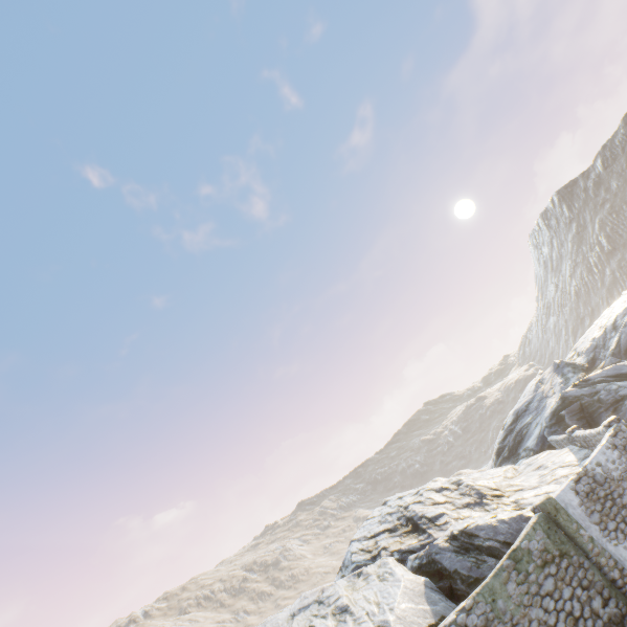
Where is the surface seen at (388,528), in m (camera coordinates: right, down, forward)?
(4.46, 12.89, 19.87)

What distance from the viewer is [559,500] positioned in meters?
11.7

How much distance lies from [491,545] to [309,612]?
772cm

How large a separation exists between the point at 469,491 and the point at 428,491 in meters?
2.93

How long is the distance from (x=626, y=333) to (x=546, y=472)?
18.4 meters

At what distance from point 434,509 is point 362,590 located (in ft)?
26.4

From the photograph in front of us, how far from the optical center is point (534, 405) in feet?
99.7

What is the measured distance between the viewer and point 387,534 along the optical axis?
19383 millimetres

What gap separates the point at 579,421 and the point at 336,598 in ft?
65.9

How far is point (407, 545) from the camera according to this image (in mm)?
16741

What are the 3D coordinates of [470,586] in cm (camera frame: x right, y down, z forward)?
(568, 997, 1208)

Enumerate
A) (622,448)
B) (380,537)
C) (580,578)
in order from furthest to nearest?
(380,537), (622,448), (580,578)

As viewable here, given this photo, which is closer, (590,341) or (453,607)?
(453,607)

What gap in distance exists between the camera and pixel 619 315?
3189 centimetres

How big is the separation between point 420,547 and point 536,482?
8073 millimetres

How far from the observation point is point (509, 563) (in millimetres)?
10278

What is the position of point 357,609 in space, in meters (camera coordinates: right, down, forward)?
(1.52, 10.47, 11.63)

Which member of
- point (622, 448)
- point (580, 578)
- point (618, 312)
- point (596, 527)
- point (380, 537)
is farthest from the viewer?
point (618, 312)

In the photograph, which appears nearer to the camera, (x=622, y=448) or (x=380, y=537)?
(x=622, y=448)

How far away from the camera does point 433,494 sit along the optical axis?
2125 cm

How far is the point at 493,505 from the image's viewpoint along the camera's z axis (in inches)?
697

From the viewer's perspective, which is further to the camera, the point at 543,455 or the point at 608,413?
the point at 543,455

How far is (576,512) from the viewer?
37.9 ft
